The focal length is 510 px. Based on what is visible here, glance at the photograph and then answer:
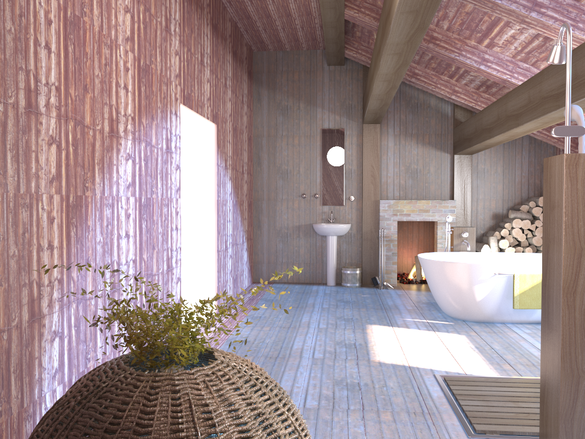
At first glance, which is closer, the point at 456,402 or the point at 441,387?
the point at 456,402

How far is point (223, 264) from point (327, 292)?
1.68 m

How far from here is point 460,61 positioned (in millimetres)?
5542

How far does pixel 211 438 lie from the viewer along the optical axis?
1309mm

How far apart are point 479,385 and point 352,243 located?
14.8 ft

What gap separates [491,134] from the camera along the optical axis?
5.73 m

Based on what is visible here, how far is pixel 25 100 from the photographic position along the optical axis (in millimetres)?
2364

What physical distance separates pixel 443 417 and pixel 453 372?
0.85 m

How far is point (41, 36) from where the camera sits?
2486mm

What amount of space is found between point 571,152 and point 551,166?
17.3 feet

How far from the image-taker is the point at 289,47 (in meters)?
7.75

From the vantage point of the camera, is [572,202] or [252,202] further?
[252,202]

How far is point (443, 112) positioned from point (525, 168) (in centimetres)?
149

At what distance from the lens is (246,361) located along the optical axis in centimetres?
169

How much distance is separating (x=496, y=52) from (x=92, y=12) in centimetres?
423

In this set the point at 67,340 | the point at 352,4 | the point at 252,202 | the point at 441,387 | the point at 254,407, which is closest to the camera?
the point at 254,407

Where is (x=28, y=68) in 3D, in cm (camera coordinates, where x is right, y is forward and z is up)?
(-124, 238, 71)

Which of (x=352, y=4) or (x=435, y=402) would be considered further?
(x=352, y=4)

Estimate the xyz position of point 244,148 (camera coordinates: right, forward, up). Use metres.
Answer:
(-0.69, 7.36, 1.03)

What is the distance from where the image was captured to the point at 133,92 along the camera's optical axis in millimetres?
3561

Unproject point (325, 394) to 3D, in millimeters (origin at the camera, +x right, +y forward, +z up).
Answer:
(214, 3302, -1141)

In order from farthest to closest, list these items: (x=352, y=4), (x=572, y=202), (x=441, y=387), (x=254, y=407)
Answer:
(x=352, y=4) → (x=441, y=387) → (x=572, y=202) → (x=254, y=407)

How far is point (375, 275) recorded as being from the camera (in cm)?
779
